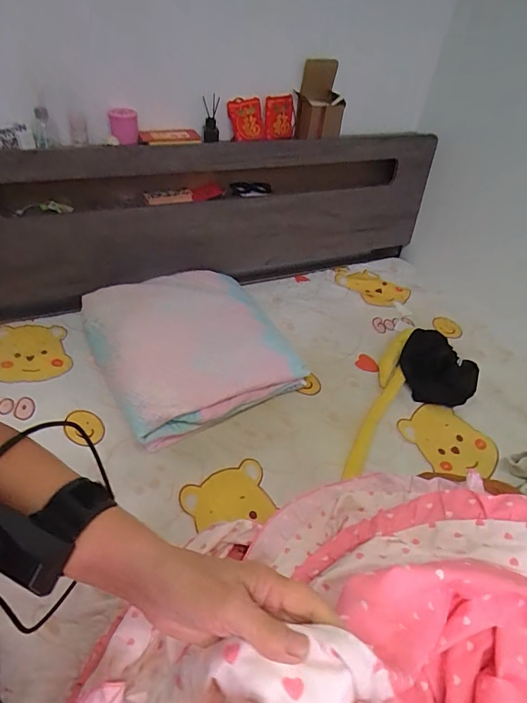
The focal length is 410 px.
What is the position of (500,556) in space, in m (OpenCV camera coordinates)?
(0.360, 0.312, 0.628)

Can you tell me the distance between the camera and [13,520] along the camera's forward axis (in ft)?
0.90

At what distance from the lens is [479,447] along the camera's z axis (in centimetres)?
106.5

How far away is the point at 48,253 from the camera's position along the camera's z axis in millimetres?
1206

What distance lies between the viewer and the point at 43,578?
256 millimetres

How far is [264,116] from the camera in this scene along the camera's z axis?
49.88 inches

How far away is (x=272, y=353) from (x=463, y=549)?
2.036 feet

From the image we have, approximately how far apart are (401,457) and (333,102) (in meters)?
1.07

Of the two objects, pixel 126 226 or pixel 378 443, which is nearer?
pixel 378 443

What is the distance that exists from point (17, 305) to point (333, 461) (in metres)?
1.00

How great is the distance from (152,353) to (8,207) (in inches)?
20.48

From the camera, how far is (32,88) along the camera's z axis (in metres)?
0.98

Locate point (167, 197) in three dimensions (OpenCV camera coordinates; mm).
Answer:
(-281, -451, 1208)

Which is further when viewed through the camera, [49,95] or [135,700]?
[49,95]

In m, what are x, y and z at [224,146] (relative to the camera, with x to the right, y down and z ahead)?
(-0.116, -0.606, 1.225)

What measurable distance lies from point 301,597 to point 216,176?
47.23 inches

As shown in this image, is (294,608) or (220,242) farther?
(220,242)

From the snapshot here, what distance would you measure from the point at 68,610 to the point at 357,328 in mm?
1041

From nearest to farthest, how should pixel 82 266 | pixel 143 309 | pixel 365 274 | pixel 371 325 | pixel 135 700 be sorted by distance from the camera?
1. pixel 135 700
2. pixel 143 309
3. pixel 82 266
4. pixel 371 325
5. pixel 365 274

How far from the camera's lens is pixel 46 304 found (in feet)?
4.04

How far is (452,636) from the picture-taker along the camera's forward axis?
549mm

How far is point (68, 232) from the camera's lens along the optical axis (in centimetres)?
119.7

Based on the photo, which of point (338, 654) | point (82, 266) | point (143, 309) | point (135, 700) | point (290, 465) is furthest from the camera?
point (82, 266)
